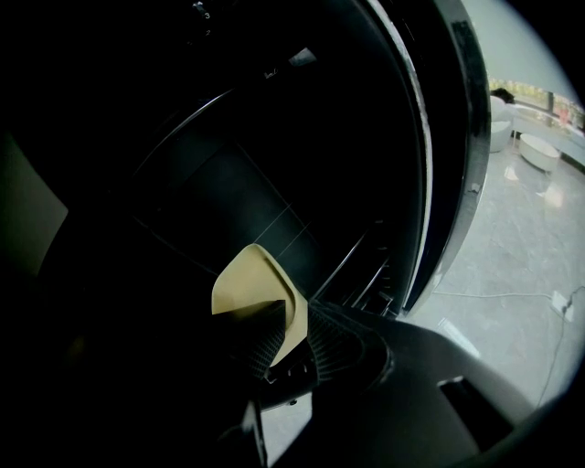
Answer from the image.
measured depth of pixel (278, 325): 9.4 cm.
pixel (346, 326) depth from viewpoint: 6.2 cm.
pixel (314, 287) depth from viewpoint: 16.7 cm.
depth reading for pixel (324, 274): 17.0 cm.
